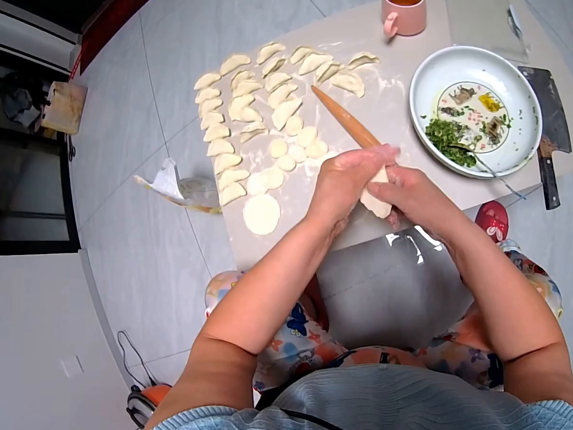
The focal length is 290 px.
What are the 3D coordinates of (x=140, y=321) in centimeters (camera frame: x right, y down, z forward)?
(-68.1, 47.9, 116.9)

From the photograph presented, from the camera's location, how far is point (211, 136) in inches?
23.91

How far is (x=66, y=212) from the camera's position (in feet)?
4.273

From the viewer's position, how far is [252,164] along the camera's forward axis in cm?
57.8

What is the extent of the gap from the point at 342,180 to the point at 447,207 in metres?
0.124

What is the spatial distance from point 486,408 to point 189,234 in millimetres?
1015

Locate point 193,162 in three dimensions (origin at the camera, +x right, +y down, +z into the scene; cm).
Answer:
(-35.3, -19.9, 105.7)

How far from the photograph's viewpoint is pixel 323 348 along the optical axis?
1.613 feet

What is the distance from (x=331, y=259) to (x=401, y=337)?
332 millimetres

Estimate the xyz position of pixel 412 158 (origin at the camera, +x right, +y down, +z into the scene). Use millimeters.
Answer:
(218, -101, 472)

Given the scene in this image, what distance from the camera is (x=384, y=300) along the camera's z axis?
0.800 m

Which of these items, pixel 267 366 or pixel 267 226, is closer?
pixel 267 366

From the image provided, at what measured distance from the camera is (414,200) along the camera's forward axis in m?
0.304

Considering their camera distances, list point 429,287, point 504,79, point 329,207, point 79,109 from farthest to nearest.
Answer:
point 79,109, point 429,287, point 504,79, point 329,207

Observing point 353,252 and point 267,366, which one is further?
point 353,252

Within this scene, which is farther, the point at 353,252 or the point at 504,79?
the point at 353,252

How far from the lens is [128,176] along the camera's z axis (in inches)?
47.02

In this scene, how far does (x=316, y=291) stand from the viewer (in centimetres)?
81.8

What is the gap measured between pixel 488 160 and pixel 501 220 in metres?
0.372

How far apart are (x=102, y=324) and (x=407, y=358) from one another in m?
1.448

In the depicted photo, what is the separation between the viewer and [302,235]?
34.7cm

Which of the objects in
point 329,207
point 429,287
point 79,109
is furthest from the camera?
point 79,109

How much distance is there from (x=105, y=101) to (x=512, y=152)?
177.2 centimetres
